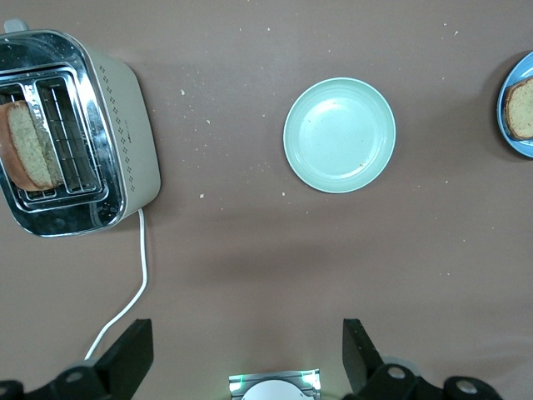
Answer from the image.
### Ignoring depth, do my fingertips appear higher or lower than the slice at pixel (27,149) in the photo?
In the photo, the fingertips appear lower than the slice at pixel (27,149).

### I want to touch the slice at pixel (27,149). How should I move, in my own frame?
0.266 m to the left, 0.106 m up and 0.210 m forward from the fingertips.

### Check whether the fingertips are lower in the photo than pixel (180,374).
No.

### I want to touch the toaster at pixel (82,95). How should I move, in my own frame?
0.214 m to the left, 0.172 m up and 0.235 m forward from the fingertips.

